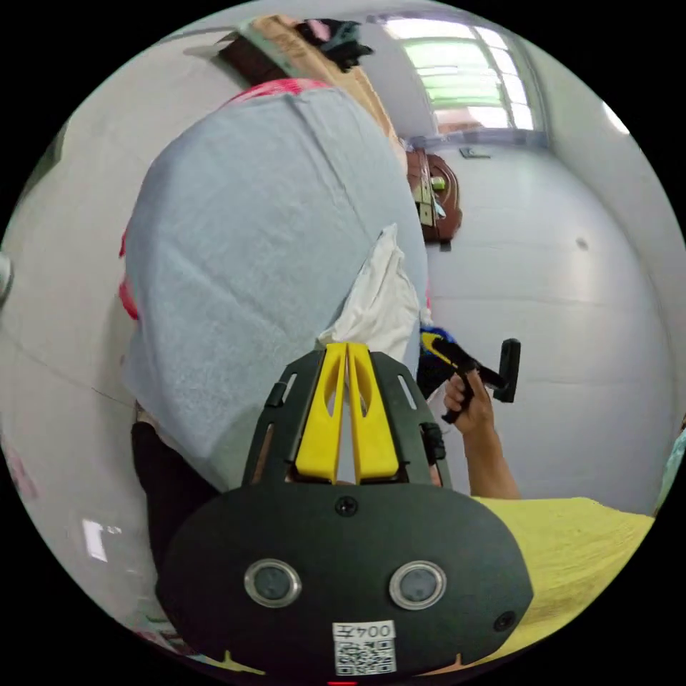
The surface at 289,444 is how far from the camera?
Somewhere near 6.6 centimeters.

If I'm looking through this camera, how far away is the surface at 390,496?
It's roughly 4.7 centimeters from the lens.

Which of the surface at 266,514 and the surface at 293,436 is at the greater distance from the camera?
The surface at 293,436 is the farther one.

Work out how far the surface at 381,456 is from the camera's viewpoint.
The surface at 381,456 sits about 6.4 centimeters away.

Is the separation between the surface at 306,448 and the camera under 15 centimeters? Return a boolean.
True

